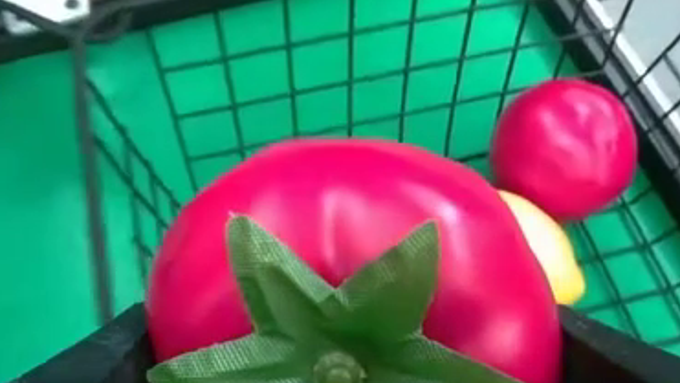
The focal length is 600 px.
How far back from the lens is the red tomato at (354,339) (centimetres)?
approx. 8.2 centimetres
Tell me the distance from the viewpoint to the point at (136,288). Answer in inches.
approx. 11.8 inches
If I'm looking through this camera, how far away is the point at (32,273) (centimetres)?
approx. 30.0 centimetres
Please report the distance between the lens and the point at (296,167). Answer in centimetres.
approx. 9.6 centimetres
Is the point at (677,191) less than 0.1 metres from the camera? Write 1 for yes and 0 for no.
0
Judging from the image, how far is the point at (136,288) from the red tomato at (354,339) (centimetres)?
approx. 24.4 centimetres
